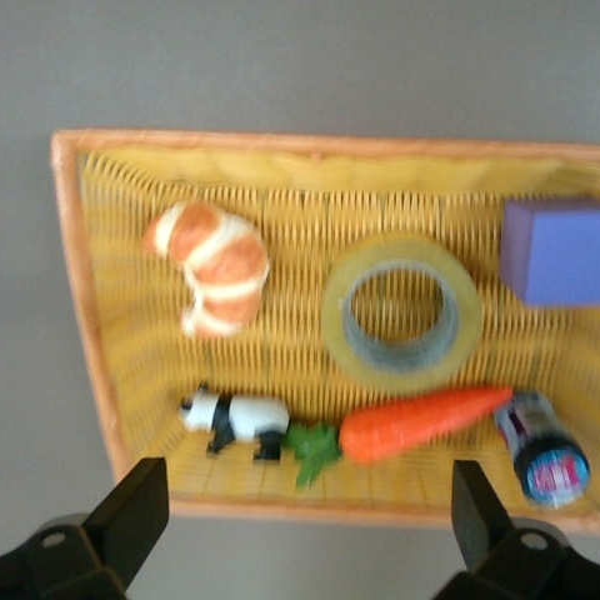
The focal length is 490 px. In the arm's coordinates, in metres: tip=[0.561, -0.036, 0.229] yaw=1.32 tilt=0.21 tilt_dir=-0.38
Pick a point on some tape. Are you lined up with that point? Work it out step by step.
Tape: pixel (415, 365)
Spot straight below the gripper: (331, 315)
Error right in the image ≈ 0.060 m
Error up in the image ≈ -0.042 m
Image right, in the arm's axes = (cos(yaw), sin(yaw)) = (cos(1.32), sin(1.32)) = (0.248, 0.969)
Image up, in the arm's axes = (-sin(yaw), cos(yaw)) = (-0.969, 0.248)
Move = error right · image right + error up · image up = 0.060 · (0.248, 0.969) + (-0.042) · (-0.969, 0.248) = (0.056, 0.048) m
Goal = tip + move = (0.561, -0.036) + (0.056, 0.048) = (0.617, 0.012) m
Length of the move = √(0.056² + 0.048²) = 0.074 m
Lined up (within 0.02 m)? 0.074 ≥ 0.02, so no
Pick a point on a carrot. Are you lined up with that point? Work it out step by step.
Carrot: pixel (376, 431)
Spot straight below the gripper: (331, 315)
Error right in the image ≈ 0.032 m
Error up in the image ≈ -0.102 m
Image right, in the arm's axes = (cos(yaw), sin(yaw)) = (cos(1.32), sin(1.32)) = (0.248, 0.969)
Image up, in the arm's axes = (-sin(yaw), cos(yaw)) = (-0.969, 0.248)
Move = error right · image right + error up · image up = 0.032 · (0.248, 0.969) + (-0.102) · (-0.969, 0.248) = (0.107, 0.006) m
Goal = tip + move = (0.561, -0.036) + (0.107, 0.006) = (0.668, -0.030) m
Length of the move = √(0.107² + 0.006²) = 0.107 m
Lined up (within 0.02 m)? 0.107 ≥ 0.02, so no
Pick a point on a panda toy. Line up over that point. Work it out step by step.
Panda toy: pixel (234, 418)
Spot straight below the gripper: (331, 315)
Error right in the image ≈ -0.081 m
Error up in the image ≈ -0.090 m
Image right, in the arm's axes = (cos(yaw), sin(yaw)) = (cos(1.32), sin(1.32)) = (0.248, 0.969)
Image up, in the arm's axes = (-sin(yaw), cos(yaw)) = (-0.969, 0.248)
Move = error right · image right + error up · image up = -0.081 · (0.248, 0.969) + (-0.090) · (-0.969, 0.248) = (0.067, -0.101) m
Goal = tip + move = (0.561, -0.036) + (0.067, -0.101) = (0.628, -0.137) m
Length of the move = √(0.067² + (-0.101)²) = 0.121 m
Already lined up (within 0.02 m)? 0.121 ≥ 0.02, so no
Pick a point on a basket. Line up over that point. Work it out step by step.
Basket: pixel (315, 194)
Spot straight below the gripper: (331, 315)
Error right in the image ≈ -0.011 m
Error up in the image ≈ 0.081 m
Image right, in the arm's axes = (cos(yaw), sin(yaw)) = (cos(1.32), sin(1.32)) = (0.248, 0.969)
Image up, in the arm's axes = (-sin(yaw), cos(yaw)) = (-0.969, 0.248)
Move = error right · image right + error up · image up = -0.011 · (0.248, 0.969) + 0.081 · (-0.969, 0.248) = (-0.081, 0.009) m
Goal = tip + move = (0.561, -0.036) + (-0.081, 0.009) = (0.480, -0.027) m
Length of the move = √((-0.081)² + 0.009²) = 0.081 m
Already lined up (within 0.02 m)? 0.081 ≥ 0.02, so no
